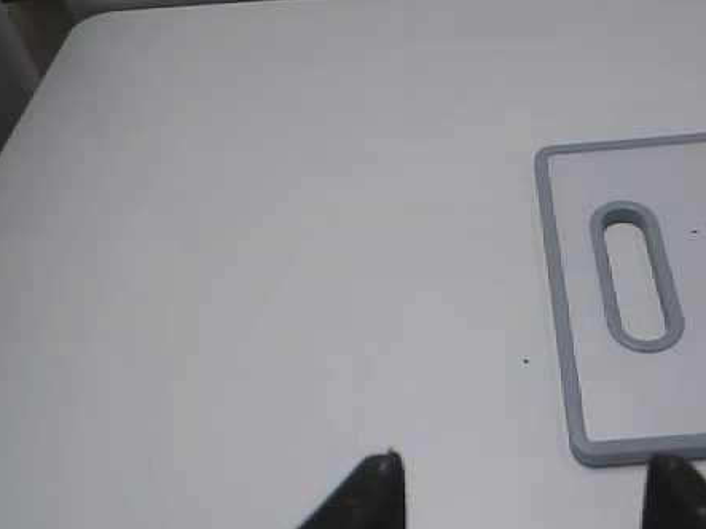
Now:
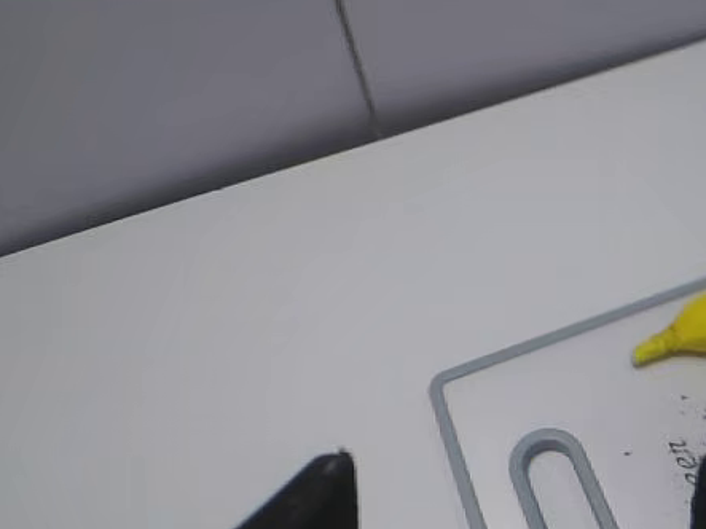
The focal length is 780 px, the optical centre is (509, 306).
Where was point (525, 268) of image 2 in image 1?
[640, 93]
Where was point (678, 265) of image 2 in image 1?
out of view
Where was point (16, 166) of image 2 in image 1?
out of view
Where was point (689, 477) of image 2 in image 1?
out of view
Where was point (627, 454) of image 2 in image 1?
[694, 232]
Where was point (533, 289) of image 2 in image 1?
[643, 108]
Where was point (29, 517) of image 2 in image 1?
[184, 174]
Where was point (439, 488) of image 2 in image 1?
[525, 225]
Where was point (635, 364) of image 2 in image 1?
out of view
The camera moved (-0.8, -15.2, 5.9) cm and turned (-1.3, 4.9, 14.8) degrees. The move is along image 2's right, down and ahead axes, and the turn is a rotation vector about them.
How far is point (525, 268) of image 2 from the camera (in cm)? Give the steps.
Same point in image 1: (640, 93)
Lens distortion: small
Corrected for the turn = (640, 93) rotated by (1.3, -4.9, -14.8) degrees = (513, 58)
Shift in y = 58 - 268 = -210 px
Pixels from centre = 58 - 306 = -248 px
Depth = (focal length · move down - pixels from centre · move ahead) / shift = (780 · (-15.2) - (-248) · 5.9) / (-210) = (-11856 - (-1463.2)) / (-210) = -10392.8 / (-210) = 49.5 cm
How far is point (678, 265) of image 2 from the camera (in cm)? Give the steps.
Same point in image 1: out of view, so can't triangulate
Estimated depth ≈ 48.3 cm
